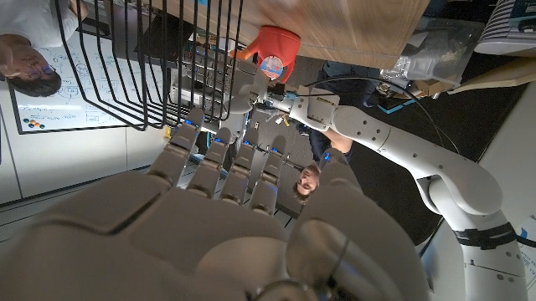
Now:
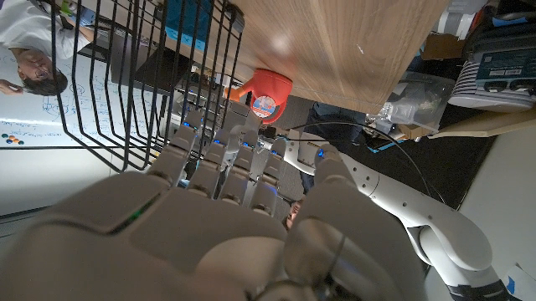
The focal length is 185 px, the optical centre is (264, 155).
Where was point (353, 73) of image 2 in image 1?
[367, 18]
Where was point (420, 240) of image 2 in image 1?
[430, 191]
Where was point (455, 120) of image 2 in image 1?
[480, 71]
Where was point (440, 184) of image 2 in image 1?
[457, 142]
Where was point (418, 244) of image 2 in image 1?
[427, 195]
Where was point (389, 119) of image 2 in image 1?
[405, 75]
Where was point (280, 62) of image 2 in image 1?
[287, 14]
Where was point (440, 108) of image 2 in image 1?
[465, 58]
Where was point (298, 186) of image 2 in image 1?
[308, 153]
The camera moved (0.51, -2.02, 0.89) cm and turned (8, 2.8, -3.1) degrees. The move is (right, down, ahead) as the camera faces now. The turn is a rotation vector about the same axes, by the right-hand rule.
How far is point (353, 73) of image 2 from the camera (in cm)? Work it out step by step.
Match in image 1: (367, 18)
Lens distortion: small, but non-square pixels can throw off triangulation
Estimated depth ≈ 36.7 cm
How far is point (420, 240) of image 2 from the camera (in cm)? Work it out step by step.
Match in image 1: (430, 191)
Lens distortion: small, but non-square pixels can throw off triangulation
Estimated depth ≈ 36.8 cm
